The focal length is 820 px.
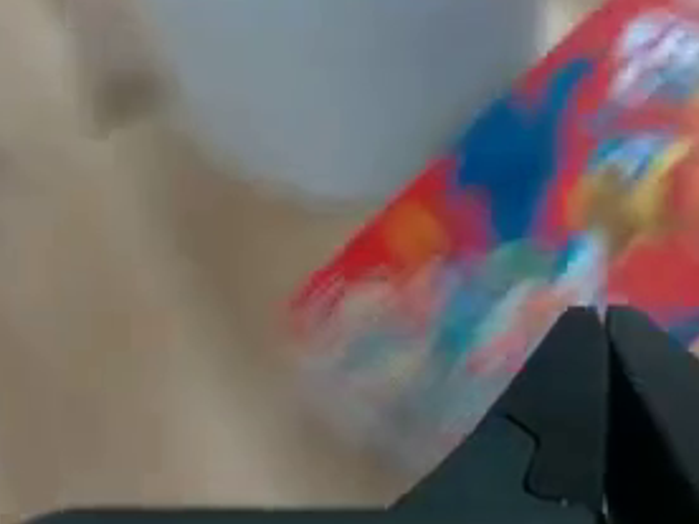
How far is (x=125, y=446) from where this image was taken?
0.571 ft

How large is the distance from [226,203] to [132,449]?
0.196ft

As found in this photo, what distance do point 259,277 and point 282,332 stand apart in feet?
0.050

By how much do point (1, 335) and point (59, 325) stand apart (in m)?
0.012

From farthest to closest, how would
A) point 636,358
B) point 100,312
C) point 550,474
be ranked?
point 100,312, point 636,358, point 550,474

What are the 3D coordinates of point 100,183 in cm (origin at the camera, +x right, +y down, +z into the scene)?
(-5.8, -1.9, 21.0)

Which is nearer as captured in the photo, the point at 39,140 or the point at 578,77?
the point at 578,77

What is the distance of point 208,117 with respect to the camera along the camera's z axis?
0.650 feet

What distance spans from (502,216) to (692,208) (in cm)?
3.6

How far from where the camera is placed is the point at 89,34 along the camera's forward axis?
0.239m

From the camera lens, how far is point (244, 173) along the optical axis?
0.208 metres

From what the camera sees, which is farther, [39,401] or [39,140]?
[39,140]

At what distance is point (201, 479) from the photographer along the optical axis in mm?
169

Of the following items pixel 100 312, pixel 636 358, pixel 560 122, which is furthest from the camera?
pixel 100 312

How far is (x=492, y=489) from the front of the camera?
0.060m

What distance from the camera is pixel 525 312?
141 mm

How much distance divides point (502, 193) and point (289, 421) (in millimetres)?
63

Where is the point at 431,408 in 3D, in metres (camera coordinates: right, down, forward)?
(0.014, 0.024, 0.138)

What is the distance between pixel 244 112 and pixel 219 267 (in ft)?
0.117

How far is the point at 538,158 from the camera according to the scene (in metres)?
0.157

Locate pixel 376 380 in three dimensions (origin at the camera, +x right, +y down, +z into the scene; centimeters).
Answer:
(0.5, 2.0, 14.3)

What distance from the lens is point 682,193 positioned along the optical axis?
14.6cm

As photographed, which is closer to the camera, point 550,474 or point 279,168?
point 550,474
